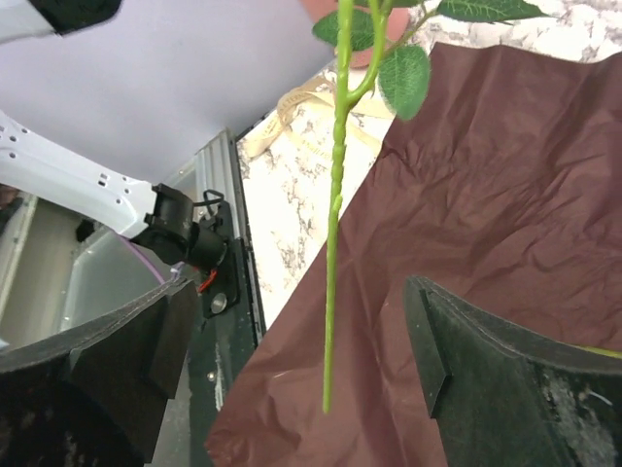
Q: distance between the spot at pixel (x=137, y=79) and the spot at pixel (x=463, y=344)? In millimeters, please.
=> 725 millimeters
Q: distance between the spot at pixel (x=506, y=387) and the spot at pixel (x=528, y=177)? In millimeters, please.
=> 349 millimeters
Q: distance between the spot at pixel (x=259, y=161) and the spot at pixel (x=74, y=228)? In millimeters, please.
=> 2391 millimeters
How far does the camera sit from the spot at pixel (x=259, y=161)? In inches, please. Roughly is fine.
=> 26 inches
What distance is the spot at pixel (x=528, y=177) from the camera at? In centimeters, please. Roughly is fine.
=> 36 centimeters
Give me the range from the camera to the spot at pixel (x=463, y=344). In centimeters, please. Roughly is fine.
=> 9 centimeters
